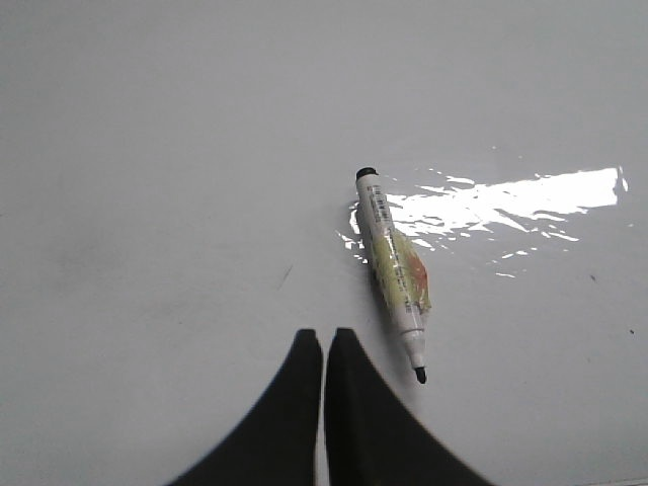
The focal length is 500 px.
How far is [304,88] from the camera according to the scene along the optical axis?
37.4cm

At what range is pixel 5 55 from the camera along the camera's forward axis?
414 mm

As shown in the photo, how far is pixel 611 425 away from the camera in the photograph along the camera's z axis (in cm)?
25.7

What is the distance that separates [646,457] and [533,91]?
0.237 meters

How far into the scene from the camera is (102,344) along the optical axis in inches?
11.51

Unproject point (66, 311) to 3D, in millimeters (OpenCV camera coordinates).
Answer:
(-156, 53, 304)

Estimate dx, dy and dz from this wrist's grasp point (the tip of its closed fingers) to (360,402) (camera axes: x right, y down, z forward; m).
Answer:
(0.006, -0.004, -0.035)

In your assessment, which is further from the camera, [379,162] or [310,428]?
[379,162]

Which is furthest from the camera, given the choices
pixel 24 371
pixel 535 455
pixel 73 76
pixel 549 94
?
pixel 73 76

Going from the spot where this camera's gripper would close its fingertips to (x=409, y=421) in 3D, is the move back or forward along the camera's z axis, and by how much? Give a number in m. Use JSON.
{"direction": "back", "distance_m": 0.038}

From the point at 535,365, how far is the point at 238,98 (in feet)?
0.873

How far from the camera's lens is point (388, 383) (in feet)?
0.892

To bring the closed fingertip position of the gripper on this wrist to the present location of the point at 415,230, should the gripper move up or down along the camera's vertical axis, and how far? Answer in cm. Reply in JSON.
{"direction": "up", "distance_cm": 2.8}

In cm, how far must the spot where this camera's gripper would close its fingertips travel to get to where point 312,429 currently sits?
4.1

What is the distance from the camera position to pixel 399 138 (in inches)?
13.66

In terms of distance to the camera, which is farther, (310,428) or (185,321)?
(185,321)

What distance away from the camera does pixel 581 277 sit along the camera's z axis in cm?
29.4

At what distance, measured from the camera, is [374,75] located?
376mm

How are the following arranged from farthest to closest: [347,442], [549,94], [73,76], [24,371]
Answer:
[73,76] > [549,94] > [24,371] > [347,442]

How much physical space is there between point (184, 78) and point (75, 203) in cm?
12.4

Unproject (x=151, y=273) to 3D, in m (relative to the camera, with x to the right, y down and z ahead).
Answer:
(-0.108, 0.032, 0.311)

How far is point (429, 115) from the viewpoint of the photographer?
355 mm

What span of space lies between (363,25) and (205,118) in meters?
0.148

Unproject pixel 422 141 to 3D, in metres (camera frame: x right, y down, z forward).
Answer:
(0.068, -0.056, 0.345)

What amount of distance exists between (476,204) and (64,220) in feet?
0.886

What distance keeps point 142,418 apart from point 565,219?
273mm

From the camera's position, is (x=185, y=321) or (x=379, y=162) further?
(x=379, y=162)
